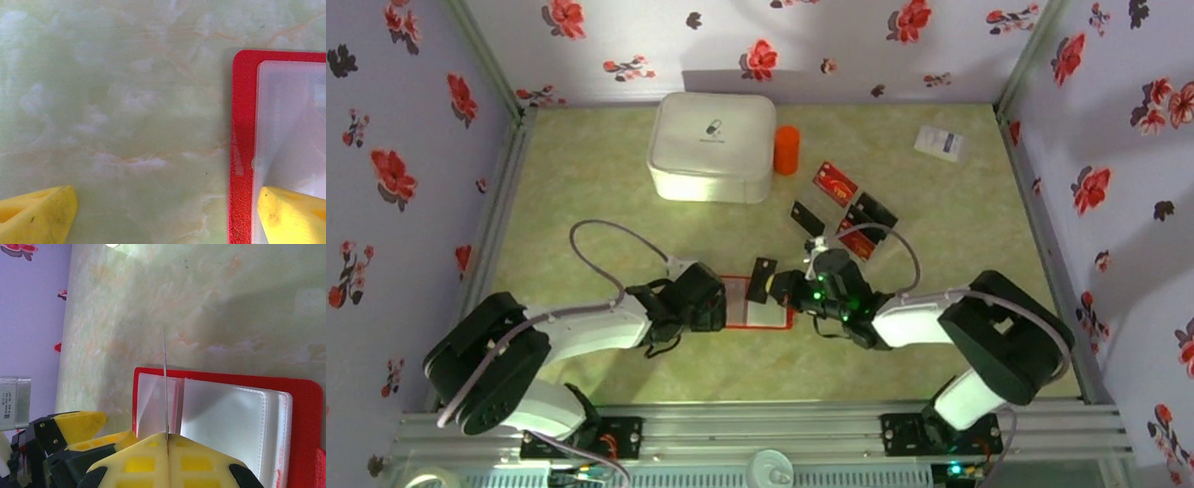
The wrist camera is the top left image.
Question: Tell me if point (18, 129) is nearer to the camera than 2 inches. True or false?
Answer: false

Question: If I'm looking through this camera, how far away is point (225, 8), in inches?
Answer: around 4.1 inches

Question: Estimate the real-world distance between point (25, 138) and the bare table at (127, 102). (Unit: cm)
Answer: around 5.2 centimetres

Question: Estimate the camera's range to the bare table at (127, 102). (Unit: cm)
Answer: around 9.8 centimetres

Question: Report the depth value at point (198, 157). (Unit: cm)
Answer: around 9.8 centimetres

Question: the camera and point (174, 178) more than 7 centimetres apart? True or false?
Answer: true

